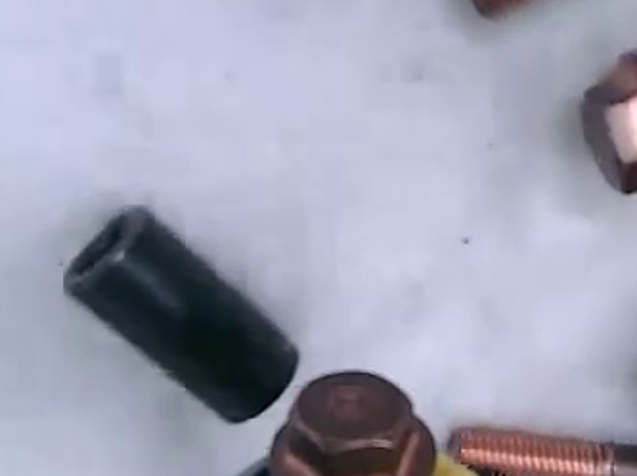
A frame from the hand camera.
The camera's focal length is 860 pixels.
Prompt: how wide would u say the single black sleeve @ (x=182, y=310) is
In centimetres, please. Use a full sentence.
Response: To fit around the single black sleeve @ (x=182, y=310), the fingers should spread 1.6 centimetres.

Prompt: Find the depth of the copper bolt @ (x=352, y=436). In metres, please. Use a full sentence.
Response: Measured from the camera, the copper bolt @ (x=352, y=436) is 0.107 metres away.

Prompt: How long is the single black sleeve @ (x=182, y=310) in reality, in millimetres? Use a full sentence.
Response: End to end, the single black sleeve @ (x=182, y=310) spans about 36 millimetres.

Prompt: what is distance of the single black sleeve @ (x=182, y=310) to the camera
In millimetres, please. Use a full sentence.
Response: The estimated depth of the single black sleeve @ (x=182, y=310) from the camera is 125 millimetres.

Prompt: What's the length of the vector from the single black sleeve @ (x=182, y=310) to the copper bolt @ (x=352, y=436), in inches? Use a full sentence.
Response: The direct distance between the single black sleeve @ (x=182, y=310) and the copper bolt @ (x=352, y=436) works out to 1.4 inches.

